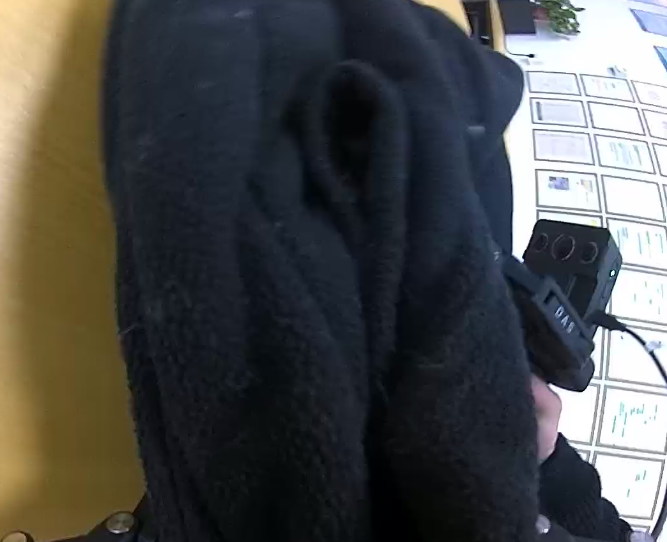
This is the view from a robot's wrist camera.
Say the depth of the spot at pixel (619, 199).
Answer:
Roughly 160 cm
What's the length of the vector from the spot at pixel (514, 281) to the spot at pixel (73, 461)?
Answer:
Roughly 19 cm
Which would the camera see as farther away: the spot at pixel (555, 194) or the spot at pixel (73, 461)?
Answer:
The spot at pixel (555, 194)
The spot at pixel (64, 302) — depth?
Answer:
Roughly 10 cm
